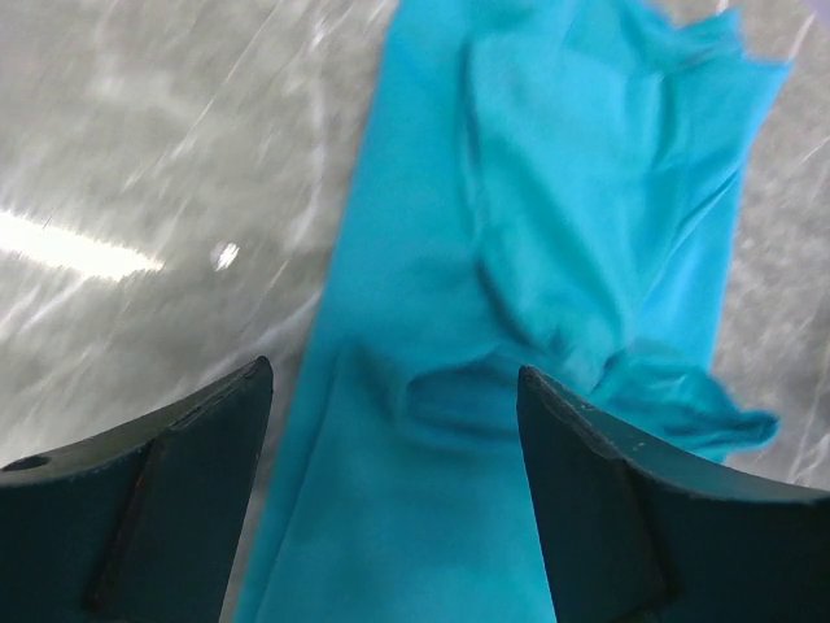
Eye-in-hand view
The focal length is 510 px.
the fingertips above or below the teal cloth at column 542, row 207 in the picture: below
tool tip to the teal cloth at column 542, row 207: 10.7 centimetres
